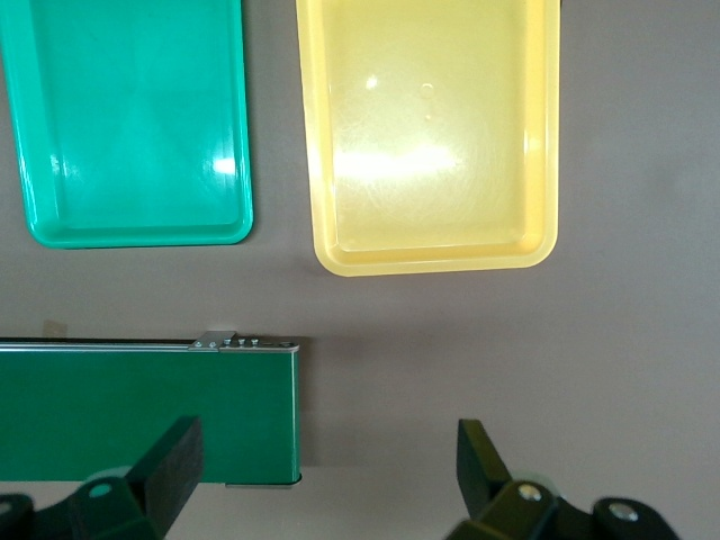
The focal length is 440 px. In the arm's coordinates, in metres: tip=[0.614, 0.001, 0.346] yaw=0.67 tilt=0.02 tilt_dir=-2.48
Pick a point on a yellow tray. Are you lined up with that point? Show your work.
Yellow tray: pixel (431, 95)
Going straight down, the gripper lands at: (356, 288)
Error right in the image ≈ 0.086 m
Error up in the image ≈ 0.214 m
Image right, in the arm's axes = (cos(yaw), sin(yaw)) = (cos(0.67), sin(0.67)) = (0.784, 0.621)
Image up, in the arm's axes = (-sin(yaw), cos(yaw)) = (-0.621, 0.784)
Move = error right × image right + error up × image up = 0.086 × (0.784, 0.621) + 0.214 × (-0.621, 0.784) = (-0.065, 0.221) m
Goal = tip + move = (0.614, 0.001) + (-0.065, 0.221) = (0.549, 0.222) m
Distance to move = √((-0.065)² + 0.221²) = 0.230 m
Lined up (within 0.02 m)? 0.230 ≥ 0.02, so no
